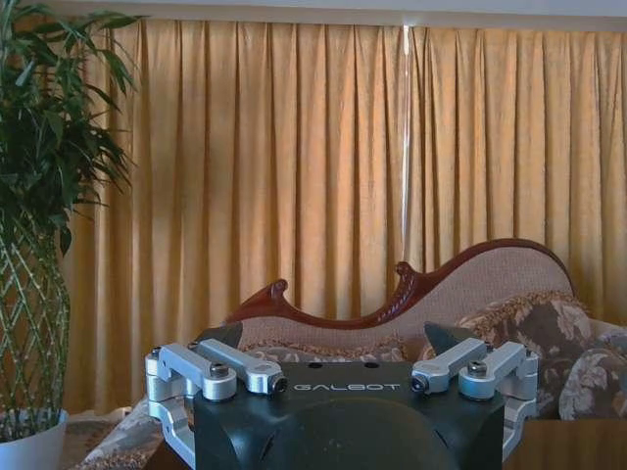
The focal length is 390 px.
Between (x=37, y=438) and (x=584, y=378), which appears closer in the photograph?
(x=584, y=378)

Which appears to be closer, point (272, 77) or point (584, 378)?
point (584, 378)

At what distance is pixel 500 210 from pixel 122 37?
2452 millimetres

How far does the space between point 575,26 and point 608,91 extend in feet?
1.478

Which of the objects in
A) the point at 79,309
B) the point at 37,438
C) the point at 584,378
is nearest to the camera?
the point at 584,378

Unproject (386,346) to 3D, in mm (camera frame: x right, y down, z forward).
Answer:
(287, 424, 1544)

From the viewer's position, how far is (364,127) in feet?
7.472

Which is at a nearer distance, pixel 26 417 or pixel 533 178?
pixel 26 417

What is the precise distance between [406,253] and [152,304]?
1.505 meters

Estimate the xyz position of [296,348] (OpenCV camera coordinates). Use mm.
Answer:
(-71, 420, 1502)

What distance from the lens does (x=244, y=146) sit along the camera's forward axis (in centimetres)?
225.5

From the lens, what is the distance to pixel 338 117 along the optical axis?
2280mm

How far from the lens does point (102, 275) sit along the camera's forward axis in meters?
2.190

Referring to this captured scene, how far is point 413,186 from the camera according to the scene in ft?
7.510

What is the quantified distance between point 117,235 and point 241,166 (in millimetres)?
817

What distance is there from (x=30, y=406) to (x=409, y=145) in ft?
7.343

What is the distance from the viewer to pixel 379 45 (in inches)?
89.84

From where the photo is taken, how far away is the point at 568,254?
7.775 ft

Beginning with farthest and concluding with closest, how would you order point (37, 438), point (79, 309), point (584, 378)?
point (79, 309) > point (37, 438) > point (584, 378)

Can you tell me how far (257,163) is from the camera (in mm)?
2257

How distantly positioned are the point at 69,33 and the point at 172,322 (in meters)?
1.508

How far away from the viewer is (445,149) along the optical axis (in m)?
2.332

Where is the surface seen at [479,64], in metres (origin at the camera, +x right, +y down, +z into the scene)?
(1.014, -1.083, 2.357)
